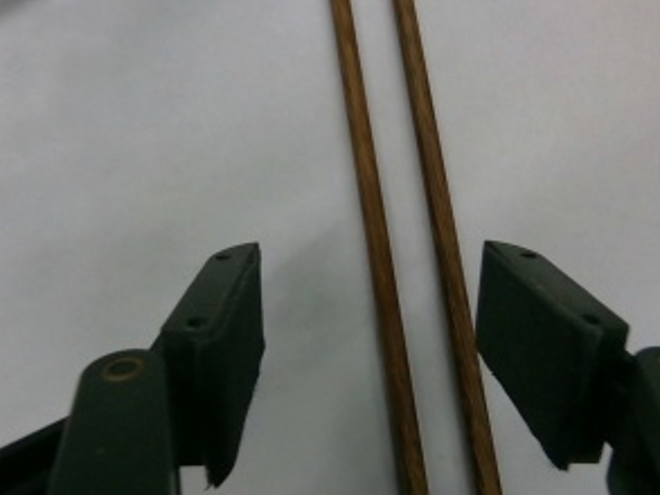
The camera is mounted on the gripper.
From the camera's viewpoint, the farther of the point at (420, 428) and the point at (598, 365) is the point at (420, 428).
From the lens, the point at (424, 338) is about 14 cm away.
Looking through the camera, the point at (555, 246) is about 14 cm away.
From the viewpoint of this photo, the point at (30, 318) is 13 cm away.
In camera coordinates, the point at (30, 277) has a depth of 13 cm.
